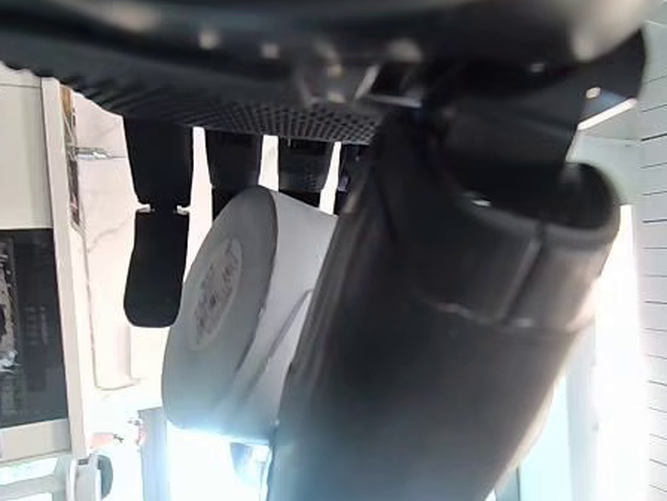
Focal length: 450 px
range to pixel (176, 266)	144 millimetres.
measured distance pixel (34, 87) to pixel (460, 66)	1755 millimetres.
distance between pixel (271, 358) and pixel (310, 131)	50 millimetres.
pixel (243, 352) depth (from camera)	89 millimetres.
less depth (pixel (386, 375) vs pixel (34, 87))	Pixel (386, 375).
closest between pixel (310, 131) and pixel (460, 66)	Pixel (460, 66).
